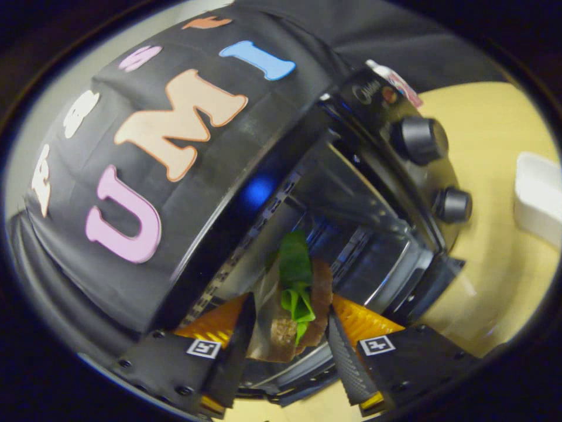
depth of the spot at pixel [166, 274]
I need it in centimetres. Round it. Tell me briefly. Maybe 53 centimeters.
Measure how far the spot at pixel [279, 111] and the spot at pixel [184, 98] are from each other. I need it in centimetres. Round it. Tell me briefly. approx 32 centimeters
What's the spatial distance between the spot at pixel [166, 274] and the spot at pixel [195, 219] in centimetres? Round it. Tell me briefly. That's roughly 25 centimeters.
